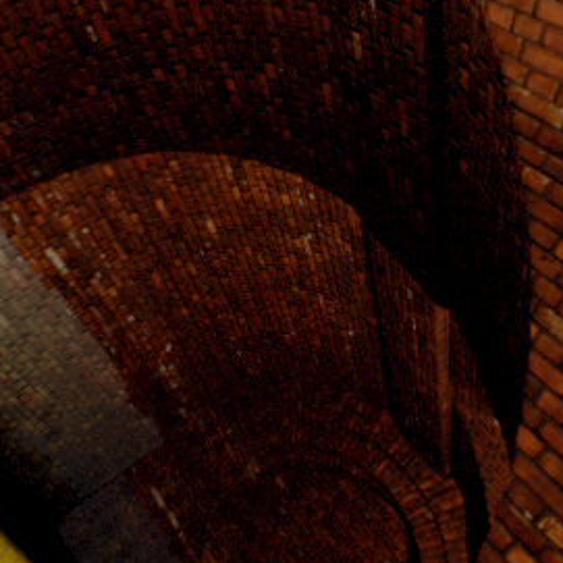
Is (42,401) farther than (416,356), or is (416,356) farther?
(42,401)

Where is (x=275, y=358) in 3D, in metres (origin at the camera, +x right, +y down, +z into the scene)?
(-0.11, 0.96, 8.47)

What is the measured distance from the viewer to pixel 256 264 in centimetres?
695

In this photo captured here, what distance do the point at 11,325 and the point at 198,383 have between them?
2.84m

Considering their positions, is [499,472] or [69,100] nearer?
[69,100]

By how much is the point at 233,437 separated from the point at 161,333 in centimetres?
216

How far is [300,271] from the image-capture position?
6.86 m

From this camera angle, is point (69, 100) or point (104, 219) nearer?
point (69, 100)

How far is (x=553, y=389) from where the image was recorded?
2.87 meters

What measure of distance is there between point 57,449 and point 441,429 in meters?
4.43

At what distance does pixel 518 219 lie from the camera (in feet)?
10.5

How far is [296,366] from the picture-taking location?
8.59 m

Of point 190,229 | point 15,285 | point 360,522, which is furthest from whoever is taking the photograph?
point 360,522

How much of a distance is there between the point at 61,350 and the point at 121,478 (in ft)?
8.71

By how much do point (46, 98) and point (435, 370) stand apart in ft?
13.2

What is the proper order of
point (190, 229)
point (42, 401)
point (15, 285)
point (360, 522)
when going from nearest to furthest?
point (15, 285) → point (190, 229) → point (42, 401) → point (360, 522)

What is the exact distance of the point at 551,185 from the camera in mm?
2865

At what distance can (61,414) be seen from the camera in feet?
24.8

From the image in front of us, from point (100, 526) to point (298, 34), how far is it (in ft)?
22.5

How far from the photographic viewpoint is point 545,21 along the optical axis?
2.70m

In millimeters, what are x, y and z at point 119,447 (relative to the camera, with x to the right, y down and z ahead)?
(-2111, 2122, 8559)

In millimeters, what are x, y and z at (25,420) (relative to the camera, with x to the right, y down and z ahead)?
(-2842, 1525, 7279)

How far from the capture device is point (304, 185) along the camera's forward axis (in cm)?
574
